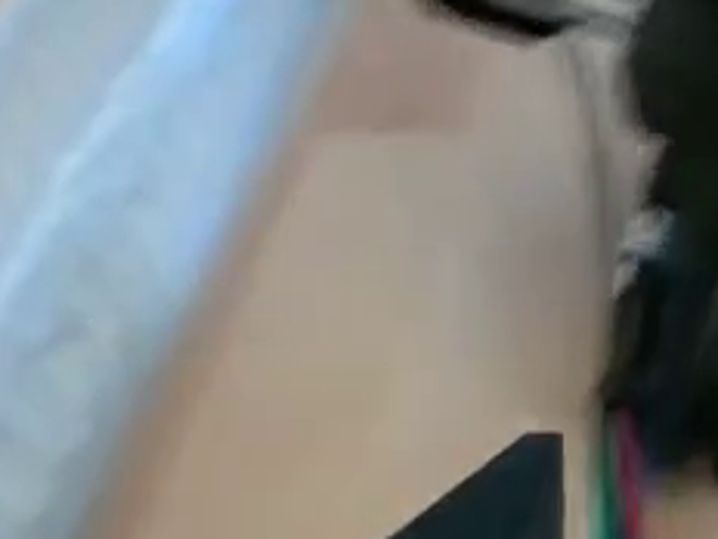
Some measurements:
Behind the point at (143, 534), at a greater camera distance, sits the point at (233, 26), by 2.0in.
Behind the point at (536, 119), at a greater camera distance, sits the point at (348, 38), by 1.8in.
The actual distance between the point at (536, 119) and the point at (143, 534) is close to 5.8in.
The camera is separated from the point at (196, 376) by 10.1in.
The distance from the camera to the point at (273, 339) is 10.1in.
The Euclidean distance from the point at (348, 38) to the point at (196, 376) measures 4.9in.
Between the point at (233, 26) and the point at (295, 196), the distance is 1.9in.
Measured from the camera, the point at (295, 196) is 11.3in away.
